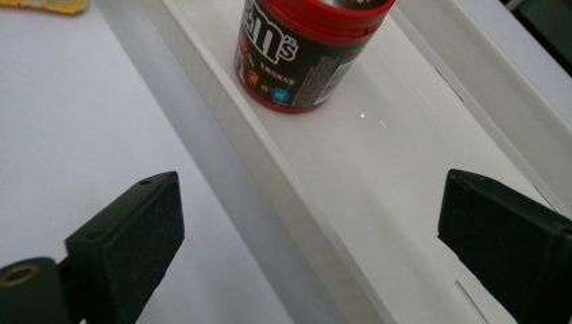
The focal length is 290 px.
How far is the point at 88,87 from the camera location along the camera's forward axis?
0.149 meters

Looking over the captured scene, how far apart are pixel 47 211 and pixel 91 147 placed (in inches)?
1.29

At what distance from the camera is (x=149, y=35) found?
0.563 feet

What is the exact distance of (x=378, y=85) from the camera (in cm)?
21.3

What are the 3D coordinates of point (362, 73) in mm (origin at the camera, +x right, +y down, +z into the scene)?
(56, -65, 212)

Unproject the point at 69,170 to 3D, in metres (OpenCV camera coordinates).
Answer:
(-0.098, 0.004, 0.132)

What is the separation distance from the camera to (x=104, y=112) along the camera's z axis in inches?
5.78

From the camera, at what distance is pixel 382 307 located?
0.377ft

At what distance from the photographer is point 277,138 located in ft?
0.553

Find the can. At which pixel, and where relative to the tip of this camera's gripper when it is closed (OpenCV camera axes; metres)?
[304,56], offset (0.000, -0.057, 0.022)

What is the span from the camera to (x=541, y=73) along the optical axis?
0.990 ft

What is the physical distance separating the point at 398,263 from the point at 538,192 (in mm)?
149

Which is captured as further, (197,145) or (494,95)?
(494,95)

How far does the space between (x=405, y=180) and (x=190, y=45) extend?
0.147 meters

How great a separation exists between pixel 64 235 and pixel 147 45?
0.361ft

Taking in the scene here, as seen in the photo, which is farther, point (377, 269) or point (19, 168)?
point (377, 269)

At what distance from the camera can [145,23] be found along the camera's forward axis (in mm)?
174

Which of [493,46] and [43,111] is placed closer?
[43,111]
